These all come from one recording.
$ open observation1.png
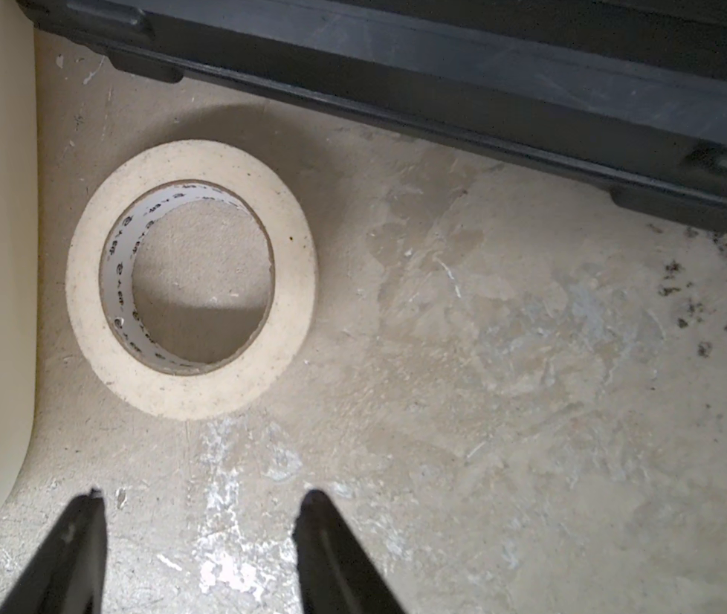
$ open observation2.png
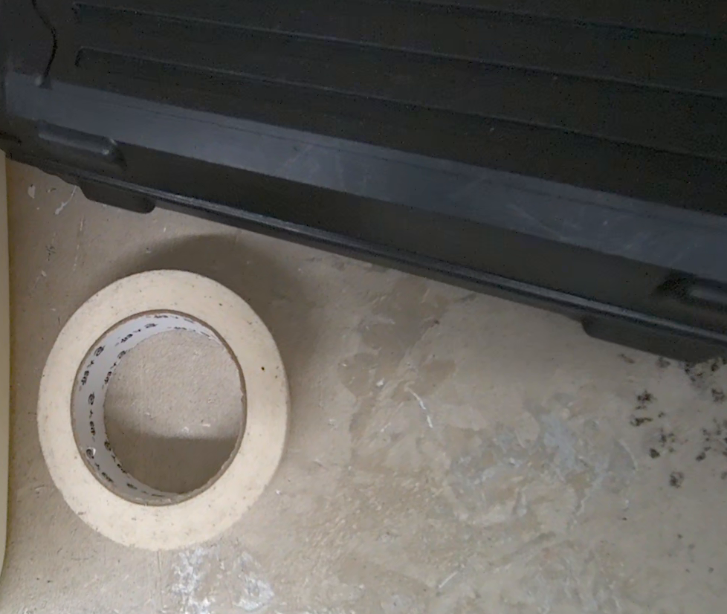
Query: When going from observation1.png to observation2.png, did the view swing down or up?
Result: up
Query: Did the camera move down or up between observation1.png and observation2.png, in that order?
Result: up
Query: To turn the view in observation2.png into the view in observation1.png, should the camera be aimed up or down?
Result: down
